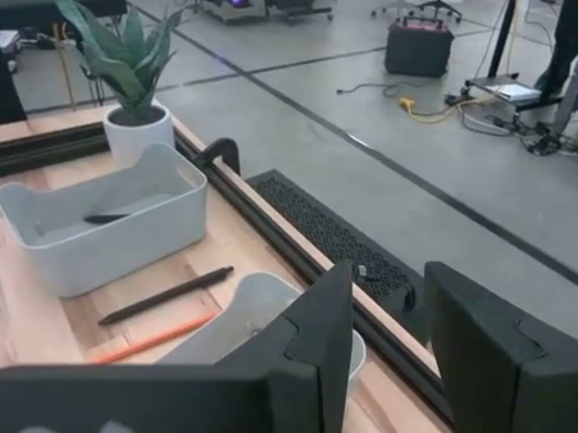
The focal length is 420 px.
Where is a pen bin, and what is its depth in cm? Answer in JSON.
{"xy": [83, 253], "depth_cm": 41.7}
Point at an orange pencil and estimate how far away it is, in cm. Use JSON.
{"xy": [137, 347], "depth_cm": 40.0}
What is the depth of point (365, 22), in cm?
501.6
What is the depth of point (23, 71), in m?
3.150
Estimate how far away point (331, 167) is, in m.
2.339
